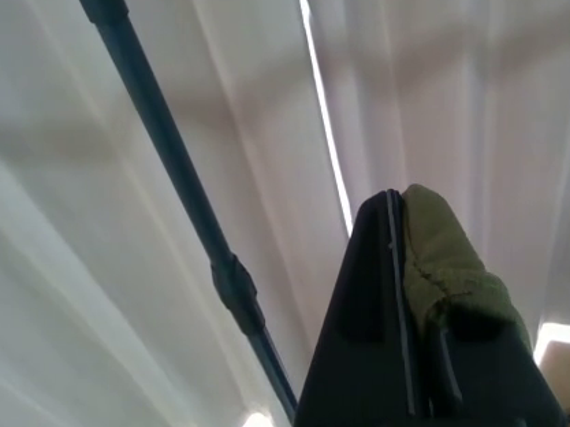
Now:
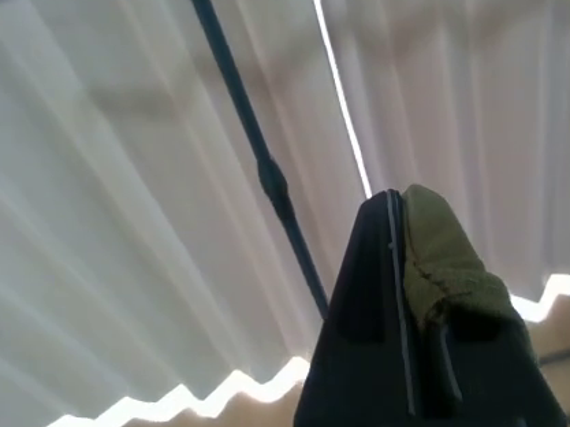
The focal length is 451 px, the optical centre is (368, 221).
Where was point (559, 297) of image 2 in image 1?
[552, 344]
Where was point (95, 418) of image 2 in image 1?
out of view
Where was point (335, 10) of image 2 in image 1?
[329, 28]
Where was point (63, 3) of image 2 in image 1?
out of view
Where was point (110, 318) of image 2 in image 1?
[19, 388]
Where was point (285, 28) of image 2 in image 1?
[259, 47]
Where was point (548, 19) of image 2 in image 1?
out of view
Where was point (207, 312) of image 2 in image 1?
[148, 376]
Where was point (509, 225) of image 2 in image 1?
[510, 277]
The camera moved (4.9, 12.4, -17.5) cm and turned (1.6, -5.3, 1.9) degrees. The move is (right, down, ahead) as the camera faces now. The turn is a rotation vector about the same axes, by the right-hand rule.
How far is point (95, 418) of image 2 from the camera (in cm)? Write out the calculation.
In image 1: out of view, so can't triangulate
Depth ≈ 125.9 cm
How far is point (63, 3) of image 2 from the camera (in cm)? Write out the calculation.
In image 1: out of view, so can't triangulate
Depth ≈ 63.5 cm
